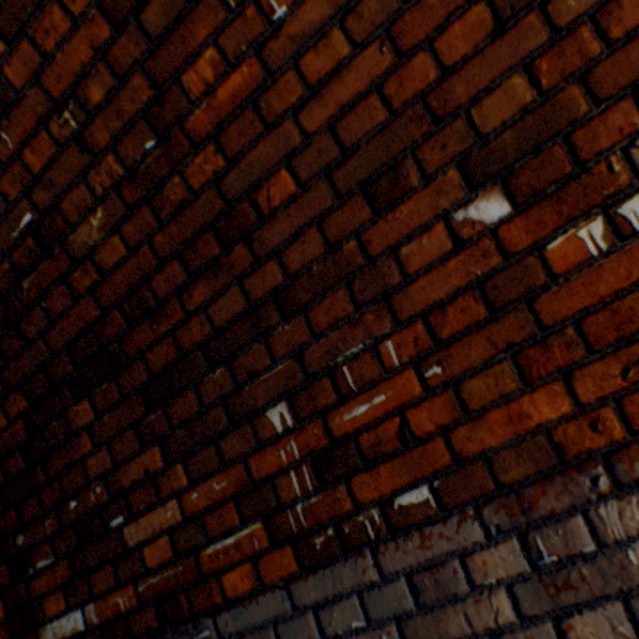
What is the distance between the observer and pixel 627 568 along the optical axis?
40.9 inches

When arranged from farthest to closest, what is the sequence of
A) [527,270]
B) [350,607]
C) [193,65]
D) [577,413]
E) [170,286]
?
1. [170,286]
2. [193,65]
3. [350,607]
4. [527,270]
5. [577,413]

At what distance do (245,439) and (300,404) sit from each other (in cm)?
23

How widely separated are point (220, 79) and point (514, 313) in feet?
3.37

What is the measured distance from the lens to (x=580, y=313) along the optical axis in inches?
46.0

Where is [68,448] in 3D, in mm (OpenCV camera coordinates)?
(-893, 484, 2187)

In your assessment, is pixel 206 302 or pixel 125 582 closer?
pixel 206 302

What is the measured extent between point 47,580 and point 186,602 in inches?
29.9

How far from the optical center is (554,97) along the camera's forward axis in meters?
1.24

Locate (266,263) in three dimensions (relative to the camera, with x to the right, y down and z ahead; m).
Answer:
(-0.14, -0.15, 1.68)

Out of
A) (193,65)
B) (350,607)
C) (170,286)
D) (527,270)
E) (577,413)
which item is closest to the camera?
(577,413)

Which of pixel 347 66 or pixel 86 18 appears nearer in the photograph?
pixel 347 66

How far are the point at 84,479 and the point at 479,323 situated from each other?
5.13ft

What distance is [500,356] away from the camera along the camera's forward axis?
4.14ft

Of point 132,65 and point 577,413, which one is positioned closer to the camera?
point 577,413

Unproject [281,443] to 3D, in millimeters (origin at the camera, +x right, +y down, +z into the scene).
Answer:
(-100, 359, 1624)

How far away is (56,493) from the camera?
222 cm

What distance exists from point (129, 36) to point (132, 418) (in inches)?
45.0

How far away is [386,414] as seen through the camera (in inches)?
56.2

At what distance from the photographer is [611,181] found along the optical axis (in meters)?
1.16

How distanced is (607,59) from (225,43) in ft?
3.20

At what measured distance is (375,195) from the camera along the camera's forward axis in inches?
58.4

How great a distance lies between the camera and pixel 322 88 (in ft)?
5.05
